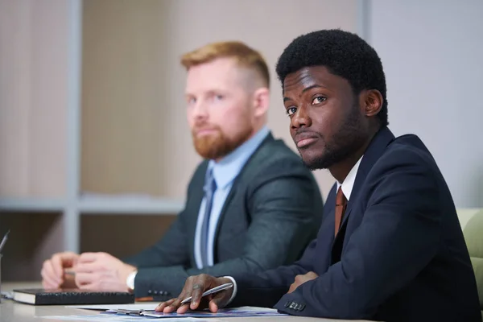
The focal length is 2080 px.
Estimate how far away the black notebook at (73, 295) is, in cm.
377.3
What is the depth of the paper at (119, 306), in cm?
369.0
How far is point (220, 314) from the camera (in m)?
3.54
